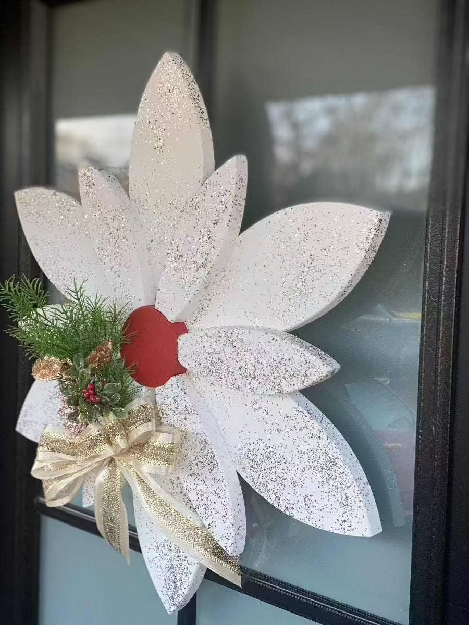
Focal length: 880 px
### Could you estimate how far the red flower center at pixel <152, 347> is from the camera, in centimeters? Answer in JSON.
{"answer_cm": 93.0}

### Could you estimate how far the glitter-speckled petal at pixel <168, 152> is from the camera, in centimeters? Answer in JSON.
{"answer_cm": 91.0}

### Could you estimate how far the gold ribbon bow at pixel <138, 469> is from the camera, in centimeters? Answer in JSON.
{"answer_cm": 91.4}

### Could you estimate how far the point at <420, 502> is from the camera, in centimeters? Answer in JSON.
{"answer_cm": 83.9}

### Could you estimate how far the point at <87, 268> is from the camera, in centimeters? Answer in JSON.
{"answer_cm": 98.9}

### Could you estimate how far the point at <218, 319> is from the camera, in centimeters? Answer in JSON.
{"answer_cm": 89.1}

